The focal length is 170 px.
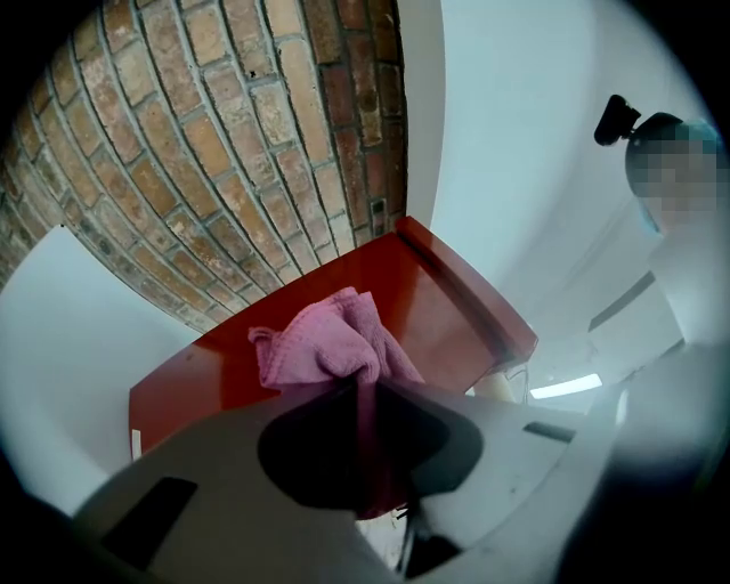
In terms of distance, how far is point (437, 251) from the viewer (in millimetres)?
163

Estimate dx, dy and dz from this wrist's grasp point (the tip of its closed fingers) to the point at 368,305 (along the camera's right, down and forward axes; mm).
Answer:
(-4, -45, 5)

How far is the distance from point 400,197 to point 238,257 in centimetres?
43.8

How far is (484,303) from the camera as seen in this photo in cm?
12.2

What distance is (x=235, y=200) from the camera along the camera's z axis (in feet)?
0.841

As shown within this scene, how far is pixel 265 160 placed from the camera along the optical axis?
0.781 feet

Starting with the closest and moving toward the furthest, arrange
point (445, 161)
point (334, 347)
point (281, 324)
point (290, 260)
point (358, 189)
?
point (334, 347) < point (281, 324) < point (445, 161) < point (358, 189) < point (290, 260)

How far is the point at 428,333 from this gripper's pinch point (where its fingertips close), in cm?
5.3

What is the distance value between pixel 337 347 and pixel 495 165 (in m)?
0.529

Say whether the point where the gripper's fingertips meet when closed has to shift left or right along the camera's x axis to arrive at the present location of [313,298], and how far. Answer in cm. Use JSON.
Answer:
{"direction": "left", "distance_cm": 5.8}

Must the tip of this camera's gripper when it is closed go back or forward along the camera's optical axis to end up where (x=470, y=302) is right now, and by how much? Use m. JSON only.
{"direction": "forward", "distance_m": 0.025}

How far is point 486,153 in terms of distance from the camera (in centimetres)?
26.7

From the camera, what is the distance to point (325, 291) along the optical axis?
171 mm

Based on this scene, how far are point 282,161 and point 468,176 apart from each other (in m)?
0.377

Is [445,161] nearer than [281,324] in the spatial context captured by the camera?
No

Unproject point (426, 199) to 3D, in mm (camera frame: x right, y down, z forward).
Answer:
(137, -204, 336)

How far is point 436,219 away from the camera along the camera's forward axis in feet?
1.176

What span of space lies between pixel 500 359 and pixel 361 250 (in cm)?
17.4

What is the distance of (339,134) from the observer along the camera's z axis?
0.261 m

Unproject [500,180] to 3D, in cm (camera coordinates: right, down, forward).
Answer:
(38.3, -31.3, 35.6)

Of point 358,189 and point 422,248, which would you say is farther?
point 358,189

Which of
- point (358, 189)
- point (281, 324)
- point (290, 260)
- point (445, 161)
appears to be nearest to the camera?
point (281, 324)

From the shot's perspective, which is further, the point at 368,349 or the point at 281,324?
the point at 281,324

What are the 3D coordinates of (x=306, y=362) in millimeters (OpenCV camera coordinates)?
(-34, 42, 97)

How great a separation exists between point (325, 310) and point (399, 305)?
0.228ft

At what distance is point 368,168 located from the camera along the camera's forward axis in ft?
1.119

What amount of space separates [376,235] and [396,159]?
21.9cm
